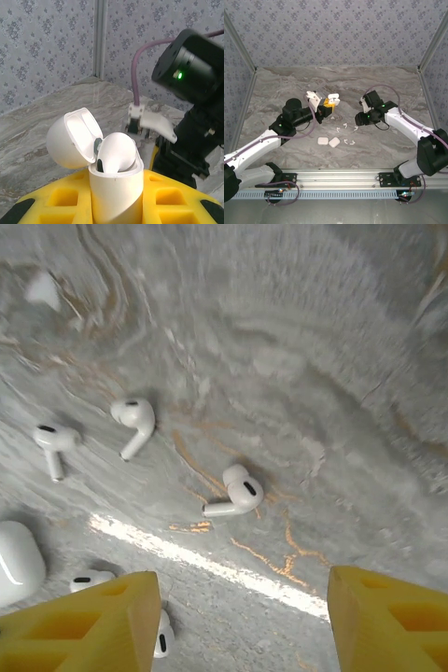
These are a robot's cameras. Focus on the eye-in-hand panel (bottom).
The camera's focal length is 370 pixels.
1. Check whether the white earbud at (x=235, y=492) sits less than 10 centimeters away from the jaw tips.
Yes
